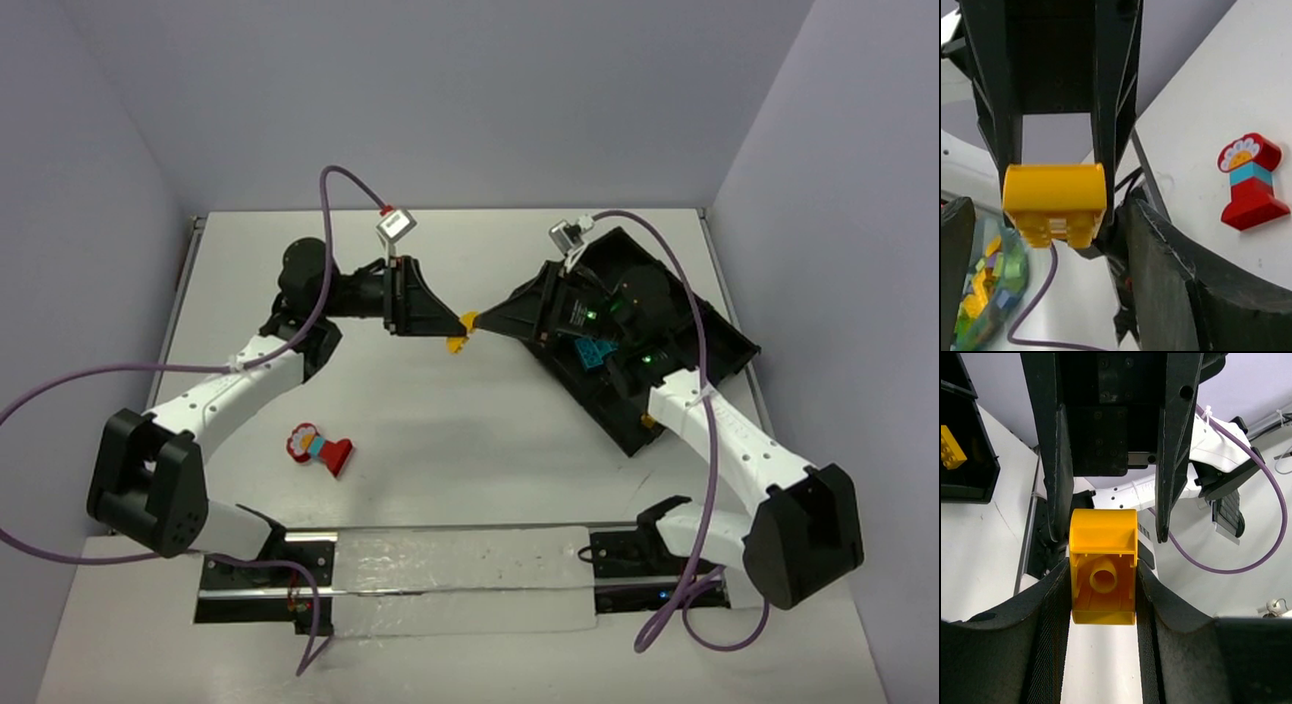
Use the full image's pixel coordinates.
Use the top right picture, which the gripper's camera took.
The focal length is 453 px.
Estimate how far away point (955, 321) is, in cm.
12.4
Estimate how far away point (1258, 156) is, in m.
0.488
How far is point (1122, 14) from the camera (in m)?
0.179
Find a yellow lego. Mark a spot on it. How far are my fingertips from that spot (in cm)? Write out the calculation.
Where the fingertips would meet: pixel (1048, 206), depth ≈ 14.9 cm
Yellow lego: pixel (1054, 204), depth ≈ 14.1 cm
Ahead = object depth - fingertip depth = 14.1 - 14.9 = -0.8 cm
Right of the fingertips ≈ 0.2 cm
Down from the fingertips ≈ -0.2 cm
Straight-line distance = √(ahead² + right² + down²) = √((-0.8)² + 0.2² + (-0.2)²) = 0.8 cm
